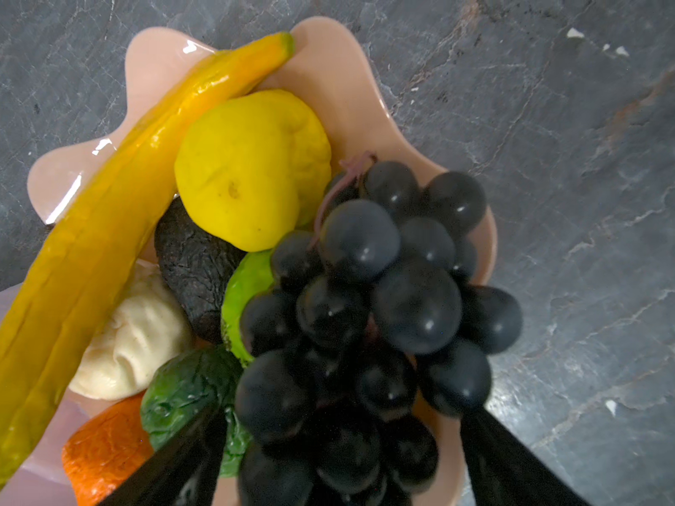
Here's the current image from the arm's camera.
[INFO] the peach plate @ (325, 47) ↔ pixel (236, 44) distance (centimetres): 13.0
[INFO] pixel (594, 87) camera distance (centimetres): 14.8
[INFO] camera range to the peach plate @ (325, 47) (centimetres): 11.9
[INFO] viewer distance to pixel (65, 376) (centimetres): 11.4
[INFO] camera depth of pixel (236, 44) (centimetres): 21.0
